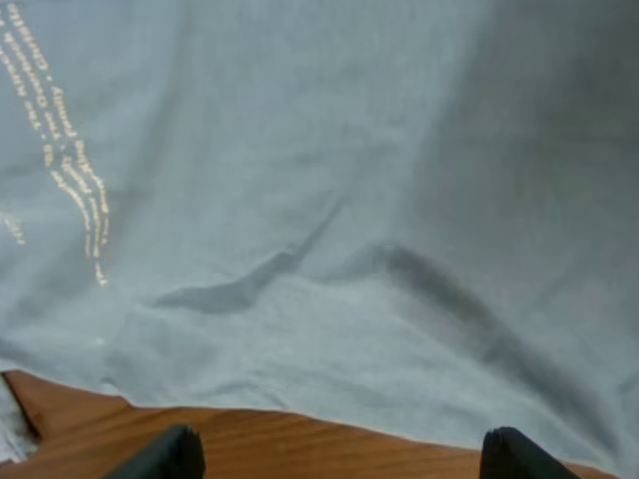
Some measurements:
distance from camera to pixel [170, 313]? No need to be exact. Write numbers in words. Two hundred eighty-six millimetres.
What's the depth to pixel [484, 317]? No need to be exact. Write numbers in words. Two hundred sixteen millimetres.
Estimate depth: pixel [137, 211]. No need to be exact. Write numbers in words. Two hundred fifty-six millimetres.
